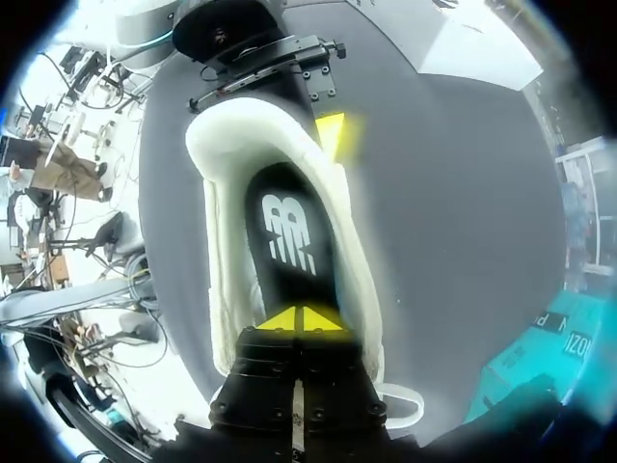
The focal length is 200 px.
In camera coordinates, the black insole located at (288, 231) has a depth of 13.6 cm.
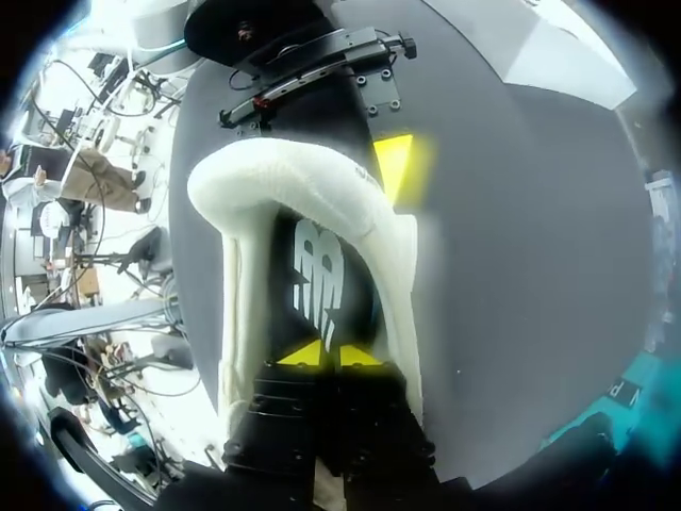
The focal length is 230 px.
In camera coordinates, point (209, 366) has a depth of 19.2 cm.
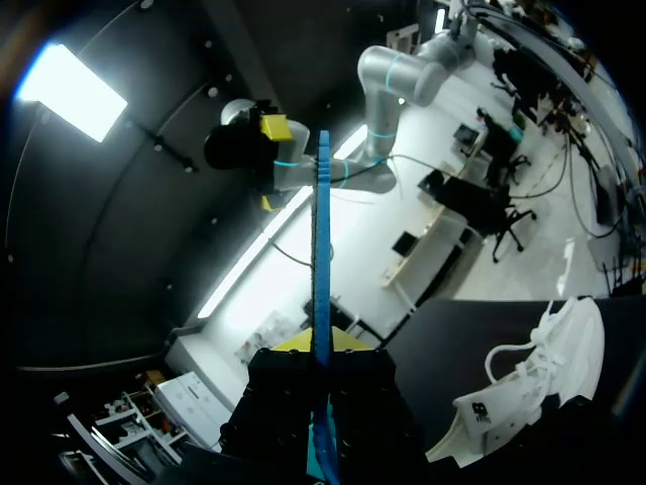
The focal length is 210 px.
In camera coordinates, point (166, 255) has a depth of 262.8 cm.
